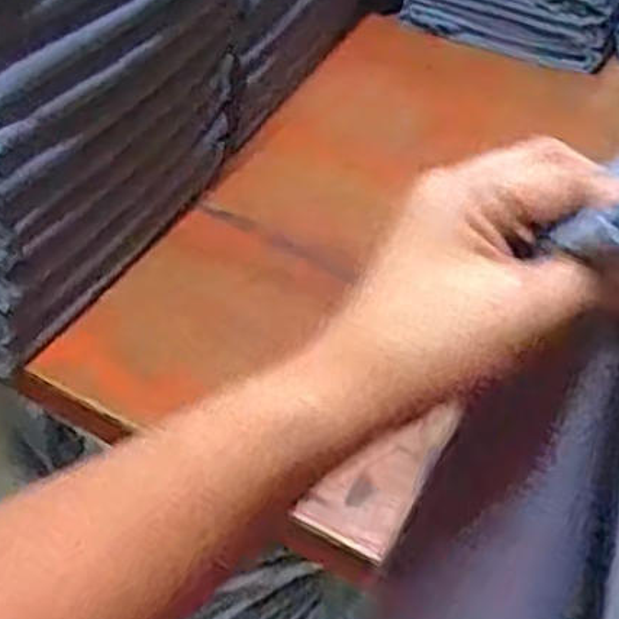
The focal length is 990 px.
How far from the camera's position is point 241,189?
1043mm

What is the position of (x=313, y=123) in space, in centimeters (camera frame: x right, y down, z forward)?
(0.5, -21.7, 114.8)

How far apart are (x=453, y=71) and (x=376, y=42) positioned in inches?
4.31

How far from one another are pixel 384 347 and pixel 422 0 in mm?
1078

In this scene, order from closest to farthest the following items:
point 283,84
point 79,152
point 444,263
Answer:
point 444,263 → point 79,152 → point 283,84

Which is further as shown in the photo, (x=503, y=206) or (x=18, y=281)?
(x=18, y=281)

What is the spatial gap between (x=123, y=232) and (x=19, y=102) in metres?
0.245

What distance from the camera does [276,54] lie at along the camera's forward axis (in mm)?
1085

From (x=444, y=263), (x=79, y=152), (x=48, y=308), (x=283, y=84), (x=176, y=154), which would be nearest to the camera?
(x=444, y=263)

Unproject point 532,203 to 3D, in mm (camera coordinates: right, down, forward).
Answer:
(73, -36, 339)

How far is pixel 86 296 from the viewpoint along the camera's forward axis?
2.864 feet

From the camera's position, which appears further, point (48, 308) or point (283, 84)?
point (283, 84)

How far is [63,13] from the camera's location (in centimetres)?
65.0

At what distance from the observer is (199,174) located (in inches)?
39.69

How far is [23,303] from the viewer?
782 mm

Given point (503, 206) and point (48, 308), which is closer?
point (503, 206)

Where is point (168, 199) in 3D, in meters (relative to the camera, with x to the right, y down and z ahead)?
(-0.138, -0.108, 0.955)

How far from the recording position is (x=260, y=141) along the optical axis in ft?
3.612

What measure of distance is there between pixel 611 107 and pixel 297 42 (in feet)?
1.270

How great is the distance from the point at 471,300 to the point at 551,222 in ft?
0.140

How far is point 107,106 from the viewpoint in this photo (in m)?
0.751

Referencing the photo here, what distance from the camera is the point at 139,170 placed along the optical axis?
2.810ft
